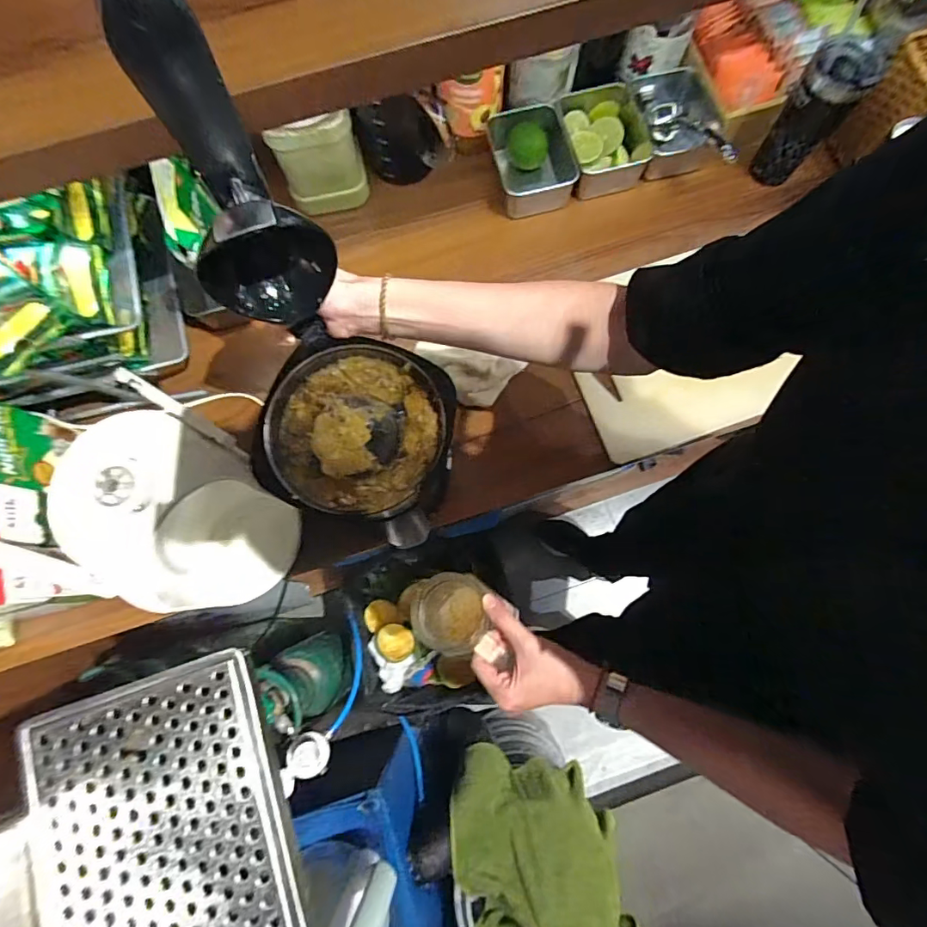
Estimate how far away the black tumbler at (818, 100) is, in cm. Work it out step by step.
Opposite edges: (873, 38), (751, 178)
True span ≈ 24.5 cm
Span in the image = √((873 − 751)² + (178 − 38)²) = 186 px
Focal length ≈ 480 px
Depth = focal length × true span / span in the image = 480 × 24.5 / 186 = 63.2 cm
